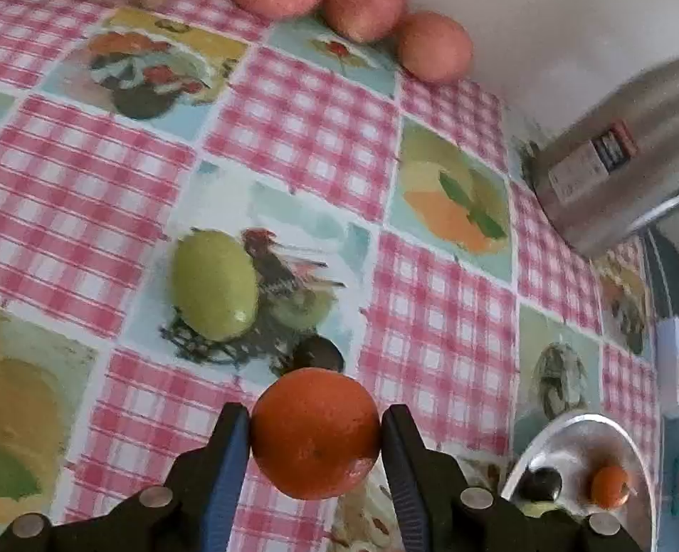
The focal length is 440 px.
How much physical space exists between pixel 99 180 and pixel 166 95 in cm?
7.6

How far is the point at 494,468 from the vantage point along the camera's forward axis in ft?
0.805

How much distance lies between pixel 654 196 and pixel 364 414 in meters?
0.350

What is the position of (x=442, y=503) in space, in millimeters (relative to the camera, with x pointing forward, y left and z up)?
(72, -20, -42)

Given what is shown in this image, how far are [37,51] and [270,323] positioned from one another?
0.797 feet

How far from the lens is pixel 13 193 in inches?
7.13

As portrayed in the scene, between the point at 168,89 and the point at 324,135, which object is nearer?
the point at 168,89

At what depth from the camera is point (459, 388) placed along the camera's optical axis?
0.841 ft

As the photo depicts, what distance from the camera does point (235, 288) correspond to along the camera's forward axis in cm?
18.4

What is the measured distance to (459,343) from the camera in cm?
27.0

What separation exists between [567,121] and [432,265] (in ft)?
1.054

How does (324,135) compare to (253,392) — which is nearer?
(253,392)

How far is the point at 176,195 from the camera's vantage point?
22.4 centimetres

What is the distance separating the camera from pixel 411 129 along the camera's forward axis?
330 mm

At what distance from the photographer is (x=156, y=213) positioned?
21.5 cm

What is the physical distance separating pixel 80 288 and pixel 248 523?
0.137 meters

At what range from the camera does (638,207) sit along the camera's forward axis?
32.2 cm

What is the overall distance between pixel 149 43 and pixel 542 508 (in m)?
0.400

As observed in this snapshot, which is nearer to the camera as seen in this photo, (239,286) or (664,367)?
(239,286)

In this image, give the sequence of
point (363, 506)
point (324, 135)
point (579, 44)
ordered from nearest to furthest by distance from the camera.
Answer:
point (363, 506) → point (324, 135) → point (579, 44)

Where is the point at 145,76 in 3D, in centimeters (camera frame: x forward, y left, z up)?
(24.3, 12.3, 13.1)

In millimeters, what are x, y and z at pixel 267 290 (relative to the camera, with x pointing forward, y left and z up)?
(226, 38, -7)

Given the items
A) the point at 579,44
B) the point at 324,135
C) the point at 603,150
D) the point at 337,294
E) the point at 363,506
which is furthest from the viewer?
the point at 579,44
